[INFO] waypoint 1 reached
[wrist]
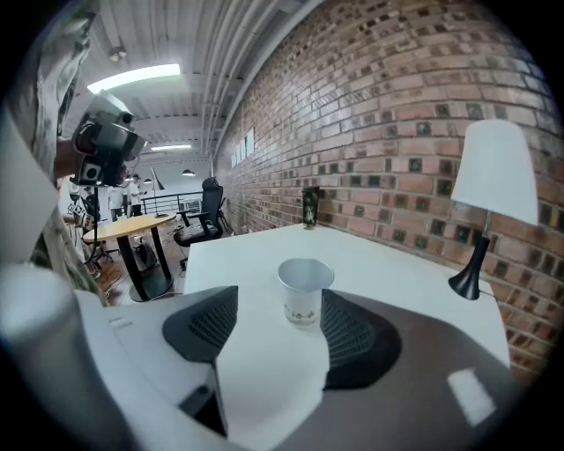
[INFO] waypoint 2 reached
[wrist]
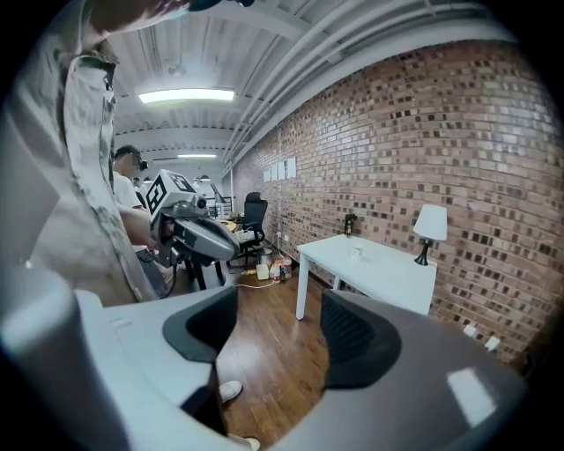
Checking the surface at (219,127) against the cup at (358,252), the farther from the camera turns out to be the surface at (219,127).
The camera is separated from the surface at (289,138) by 71 inches.
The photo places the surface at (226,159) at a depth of 180 inches.
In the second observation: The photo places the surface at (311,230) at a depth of 66 inches.
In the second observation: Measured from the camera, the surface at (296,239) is 79 inches away.
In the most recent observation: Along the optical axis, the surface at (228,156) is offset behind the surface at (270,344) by 137 inches.
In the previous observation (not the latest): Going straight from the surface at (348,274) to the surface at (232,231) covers 114 inches.
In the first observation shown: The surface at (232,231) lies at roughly 114 inches from the camera.
